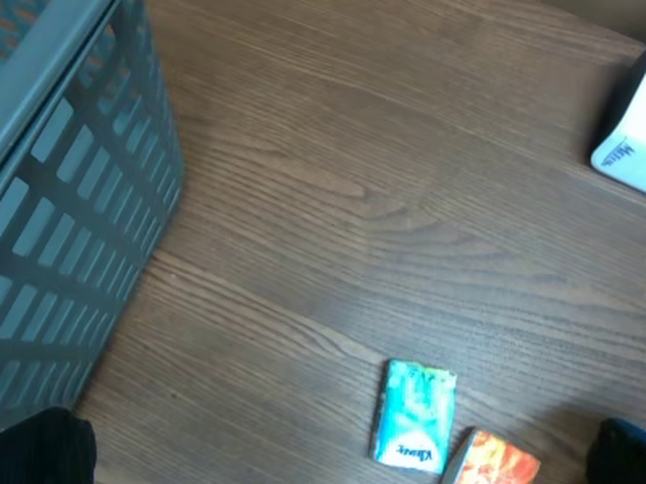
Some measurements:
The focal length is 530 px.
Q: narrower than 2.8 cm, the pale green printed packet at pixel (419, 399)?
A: No.
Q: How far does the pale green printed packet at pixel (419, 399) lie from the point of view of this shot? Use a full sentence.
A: The pale green printed packet at pixel (419, 399) appears at a camera distance of 38.7 cm.
